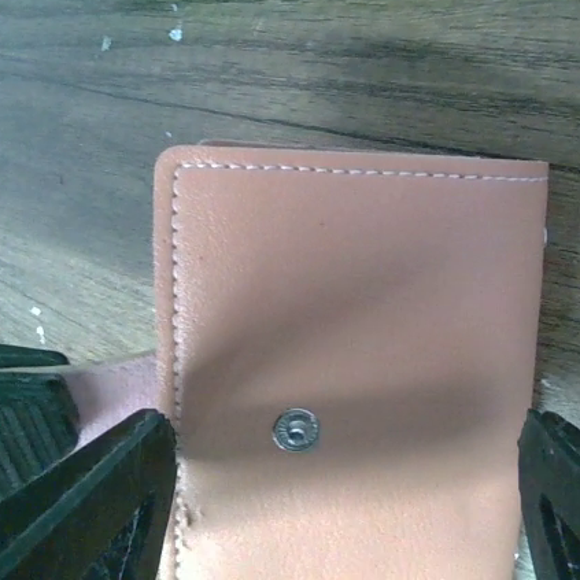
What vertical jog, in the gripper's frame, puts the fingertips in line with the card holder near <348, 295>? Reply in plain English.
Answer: The gripper's vertical error to the card holder near <348, 295>, expressed in its own frame, is 0.9 in up.
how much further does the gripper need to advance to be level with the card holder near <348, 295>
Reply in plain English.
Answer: Only counting the approach direction, the card holder near <348, 295> is forward of the fingertip plane by 0.6 in.
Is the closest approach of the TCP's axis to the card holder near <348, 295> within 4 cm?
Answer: Yes.
